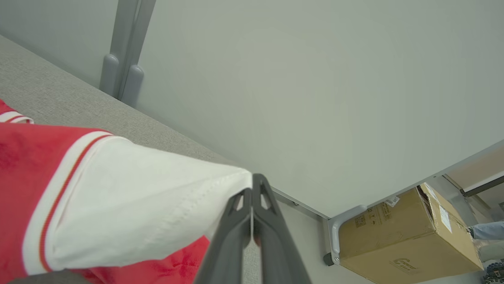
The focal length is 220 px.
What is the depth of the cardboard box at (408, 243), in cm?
79.8
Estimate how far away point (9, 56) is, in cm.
25.4
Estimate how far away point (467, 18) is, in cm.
39.2
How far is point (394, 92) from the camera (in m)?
0.516
